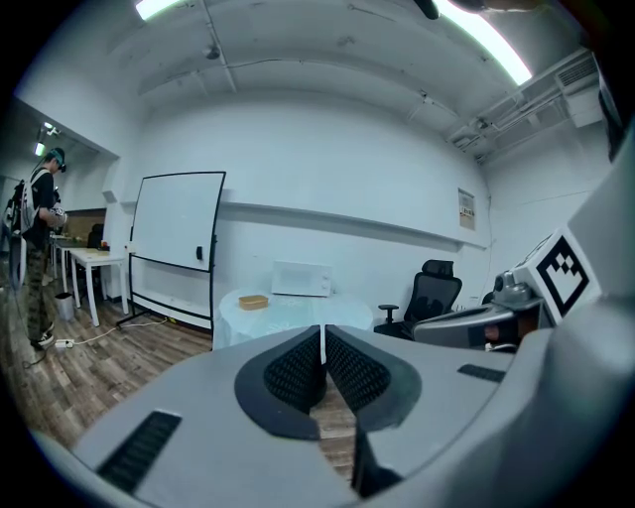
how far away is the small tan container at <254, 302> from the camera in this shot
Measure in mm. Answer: Maybe 790 millimeters.
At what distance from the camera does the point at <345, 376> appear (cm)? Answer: Its depth is about 7.5 centimeters.
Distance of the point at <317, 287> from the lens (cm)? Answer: 112.7 centimeters from the camera.
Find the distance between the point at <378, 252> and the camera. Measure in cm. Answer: It's 156.8 centimeters away.
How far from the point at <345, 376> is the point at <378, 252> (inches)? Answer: 64.0 inches or so.
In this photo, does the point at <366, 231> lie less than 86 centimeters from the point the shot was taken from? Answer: No
